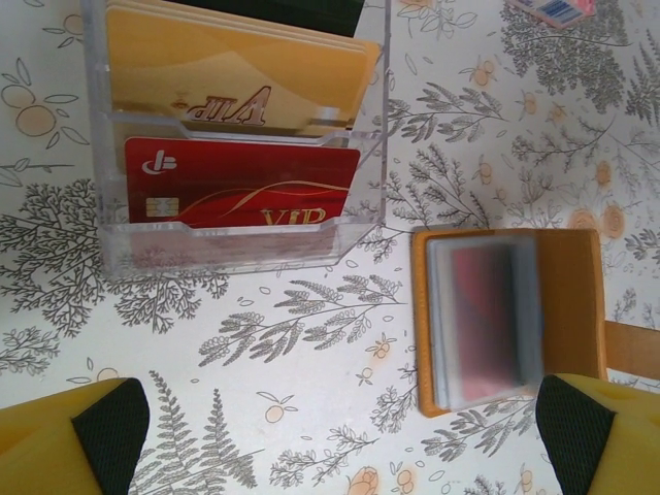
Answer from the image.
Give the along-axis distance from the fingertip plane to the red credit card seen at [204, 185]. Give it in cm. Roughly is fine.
The axial distance from the jaws to the red credit card seen at [204, 185] is 7 cm.
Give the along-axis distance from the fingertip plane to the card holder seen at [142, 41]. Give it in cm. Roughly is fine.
The axial distance from the jaws to the card holder seen at [142, 41] is 6 cm.
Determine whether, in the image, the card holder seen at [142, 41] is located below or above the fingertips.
The card holder seen at [142, 41] appears above the fingertips in the image.
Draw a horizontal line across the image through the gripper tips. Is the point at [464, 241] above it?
Yes.
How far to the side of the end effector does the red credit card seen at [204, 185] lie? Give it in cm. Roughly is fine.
The horizontal offset in the image from the tool tip to the red credit card seen at [204, 185] is 5 cm to the left.
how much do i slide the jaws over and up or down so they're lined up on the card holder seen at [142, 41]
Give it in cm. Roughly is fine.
The planar move that aligns the end effector with the card holder seen at [142, 41] is 6 cm to the left and 8 cm up.
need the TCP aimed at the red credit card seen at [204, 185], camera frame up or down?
To point right at the red credit card seen at [204, 185], the image-frame shift for the gripper is up.
